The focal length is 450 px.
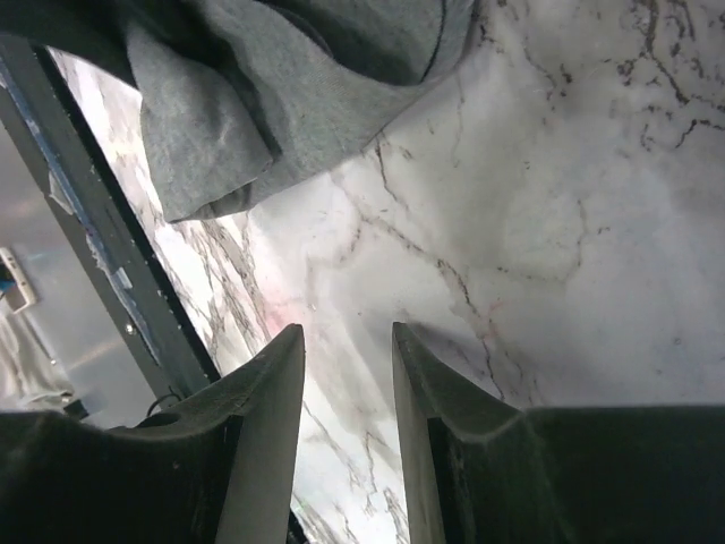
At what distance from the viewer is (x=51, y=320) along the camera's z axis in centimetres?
56.9

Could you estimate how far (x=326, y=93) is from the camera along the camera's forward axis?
0.379ft

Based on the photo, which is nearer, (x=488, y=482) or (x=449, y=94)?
(x=488, y=482)

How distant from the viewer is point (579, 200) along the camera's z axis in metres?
0.099

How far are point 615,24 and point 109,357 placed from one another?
490 mm

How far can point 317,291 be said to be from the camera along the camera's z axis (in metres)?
0.177

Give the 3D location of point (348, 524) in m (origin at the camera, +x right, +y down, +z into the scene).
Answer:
(-0.010, 0.140, 0.247)

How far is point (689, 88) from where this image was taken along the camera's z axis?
0.259 feet

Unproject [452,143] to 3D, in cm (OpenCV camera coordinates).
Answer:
(2.2, -3.3, 11.3)

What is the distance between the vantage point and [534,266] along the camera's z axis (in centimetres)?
11.3

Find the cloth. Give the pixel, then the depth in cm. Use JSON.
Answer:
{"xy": [261, 102], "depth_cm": 13.7}

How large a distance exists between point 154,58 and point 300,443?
0.644 feet

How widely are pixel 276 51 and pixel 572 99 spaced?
0.251 ft

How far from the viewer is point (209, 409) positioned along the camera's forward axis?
7.9 centimetres

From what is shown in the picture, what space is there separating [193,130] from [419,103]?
6.7 cm

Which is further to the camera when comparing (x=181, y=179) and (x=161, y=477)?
(x=181, y=179)

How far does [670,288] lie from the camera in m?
0.094
